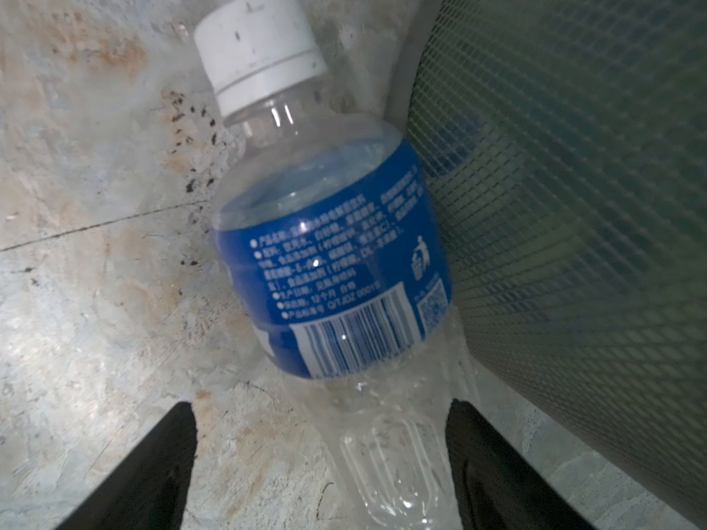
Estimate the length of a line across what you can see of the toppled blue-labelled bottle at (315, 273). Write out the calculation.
Physical span: about 5.3 cm
Endpoints: (240, 295), (439, 239)
Span in pixels = sqrt((439 - 240)^2 + (295 - 239)^2) = 207 px
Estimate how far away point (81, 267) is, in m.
0.11
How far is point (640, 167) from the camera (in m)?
0.07
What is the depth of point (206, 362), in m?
0.13
